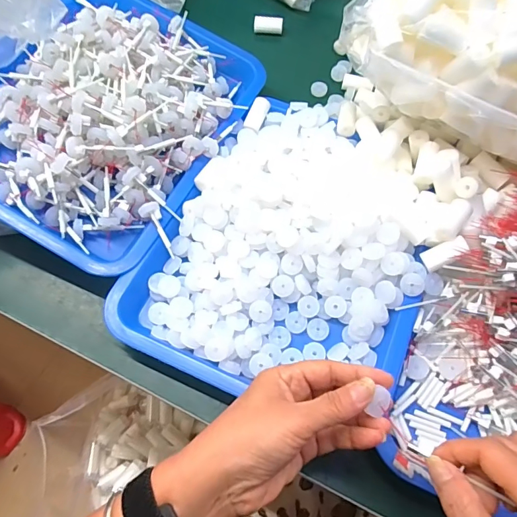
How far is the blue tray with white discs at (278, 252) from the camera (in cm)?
41.2
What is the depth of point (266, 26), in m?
0.598
